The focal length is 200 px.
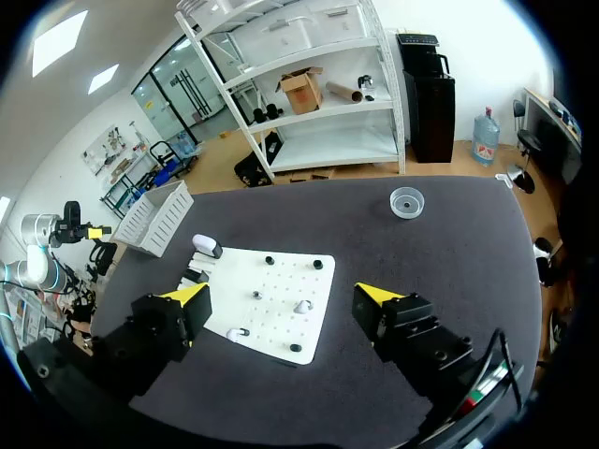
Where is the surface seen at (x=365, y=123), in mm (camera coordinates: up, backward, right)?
(869, -1574, 710)

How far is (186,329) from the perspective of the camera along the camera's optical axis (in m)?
0.07

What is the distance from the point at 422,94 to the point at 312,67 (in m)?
0.78

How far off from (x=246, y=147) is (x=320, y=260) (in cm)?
267.7

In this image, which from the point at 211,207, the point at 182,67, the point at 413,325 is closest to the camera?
the point at 413,325

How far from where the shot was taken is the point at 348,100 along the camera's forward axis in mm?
1092

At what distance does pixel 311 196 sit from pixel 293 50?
1373mm

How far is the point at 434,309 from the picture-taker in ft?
0.59

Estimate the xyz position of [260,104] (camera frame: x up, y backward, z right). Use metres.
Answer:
(1.049, -1.591, -0.251)

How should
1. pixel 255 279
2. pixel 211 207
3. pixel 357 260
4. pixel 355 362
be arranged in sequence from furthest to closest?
pixel 211 207, pixel 255 279, pixel 357 260, pixel 355 362

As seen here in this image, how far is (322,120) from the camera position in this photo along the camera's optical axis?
66.23 inches

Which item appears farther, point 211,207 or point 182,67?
point 182,67

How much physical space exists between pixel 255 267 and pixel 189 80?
3.88 meters

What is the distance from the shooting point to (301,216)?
366mm

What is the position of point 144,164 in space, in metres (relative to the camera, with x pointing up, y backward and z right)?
(1.161, -3.303, -3.061)

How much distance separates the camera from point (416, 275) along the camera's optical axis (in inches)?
8.60

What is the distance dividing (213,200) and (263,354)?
42.3 cm

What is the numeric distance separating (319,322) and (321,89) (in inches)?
66.30

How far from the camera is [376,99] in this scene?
0.99m

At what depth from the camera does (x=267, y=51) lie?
1.12m

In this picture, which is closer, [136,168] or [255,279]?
[255,279]

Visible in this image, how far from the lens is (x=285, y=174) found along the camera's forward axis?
177.6 cm

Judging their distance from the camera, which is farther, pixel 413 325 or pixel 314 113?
pixel 314 113
